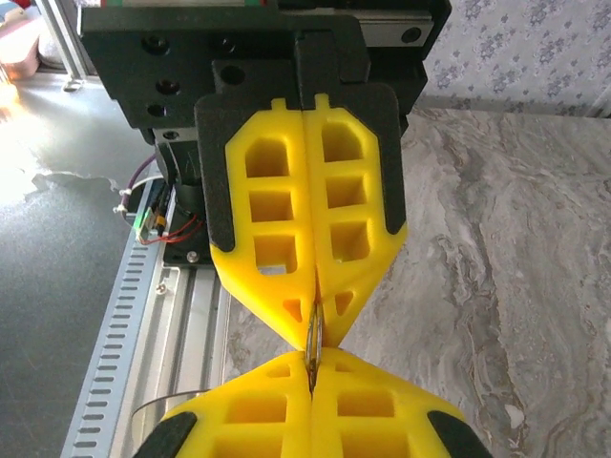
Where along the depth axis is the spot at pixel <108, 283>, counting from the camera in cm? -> Looks like 41.7 centimetres.
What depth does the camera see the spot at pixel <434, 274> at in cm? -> That's 46.4 centimetres.
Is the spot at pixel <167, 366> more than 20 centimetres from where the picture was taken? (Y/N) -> Y
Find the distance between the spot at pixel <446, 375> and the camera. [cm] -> Maybe 38.7 centimetres.
